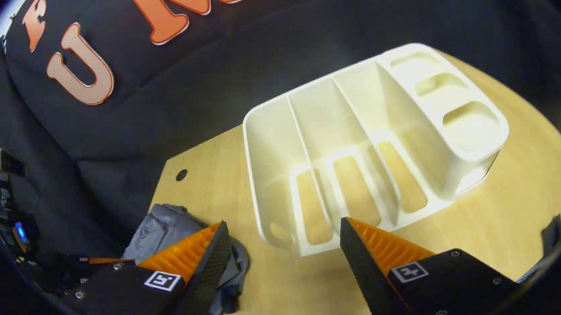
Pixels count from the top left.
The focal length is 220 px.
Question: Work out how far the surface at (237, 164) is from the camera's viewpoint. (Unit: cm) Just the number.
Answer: 57.0

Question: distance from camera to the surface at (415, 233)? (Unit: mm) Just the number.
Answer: 243

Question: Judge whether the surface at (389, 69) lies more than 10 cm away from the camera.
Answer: Yep

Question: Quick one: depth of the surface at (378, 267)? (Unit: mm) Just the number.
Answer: 84

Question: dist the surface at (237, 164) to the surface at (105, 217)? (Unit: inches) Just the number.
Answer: 29.3

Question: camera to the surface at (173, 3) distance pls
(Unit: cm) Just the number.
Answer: 31.6

